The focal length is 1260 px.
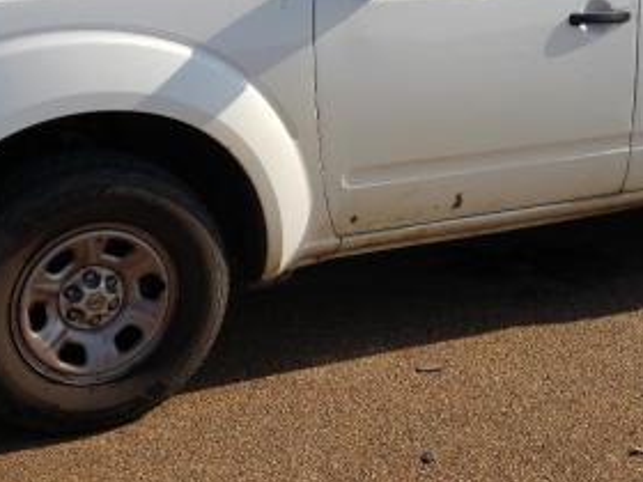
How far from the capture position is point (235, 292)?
4953 mm

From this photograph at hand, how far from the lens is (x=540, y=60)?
4115 millimetres

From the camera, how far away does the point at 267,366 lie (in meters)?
4.29

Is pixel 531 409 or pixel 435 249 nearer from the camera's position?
pixel 531 409

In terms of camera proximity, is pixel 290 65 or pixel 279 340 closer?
pixel 290 65

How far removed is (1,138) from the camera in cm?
338

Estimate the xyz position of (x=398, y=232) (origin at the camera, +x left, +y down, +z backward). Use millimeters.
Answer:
(-253, -27, -4137)

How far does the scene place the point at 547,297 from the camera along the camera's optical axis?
493 cm

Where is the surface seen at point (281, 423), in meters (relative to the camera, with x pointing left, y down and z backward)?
(0.12, 0.55, -3.88)

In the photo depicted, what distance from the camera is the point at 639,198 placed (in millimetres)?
4618

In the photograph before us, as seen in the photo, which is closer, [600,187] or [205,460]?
[205,460]

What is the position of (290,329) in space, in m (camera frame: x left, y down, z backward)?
(0.11, 0.32, -4.60)

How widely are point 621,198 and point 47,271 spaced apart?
212cm

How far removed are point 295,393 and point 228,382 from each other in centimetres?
24

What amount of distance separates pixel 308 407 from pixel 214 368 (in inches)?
17.3

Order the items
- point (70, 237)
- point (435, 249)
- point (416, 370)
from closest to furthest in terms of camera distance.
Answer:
point (70, 237)
point (416, 370)
point (435, 249)

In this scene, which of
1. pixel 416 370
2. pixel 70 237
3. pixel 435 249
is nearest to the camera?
pixel 70 237

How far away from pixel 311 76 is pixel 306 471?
1.15 m

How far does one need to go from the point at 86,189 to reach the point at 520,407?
4.97 ft

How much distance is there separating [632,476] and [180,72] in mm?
1717

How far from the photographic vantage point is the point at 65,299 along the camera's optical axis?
366 cm

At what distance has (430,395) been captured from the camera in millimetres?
4065

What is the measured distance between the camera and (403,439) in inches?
149
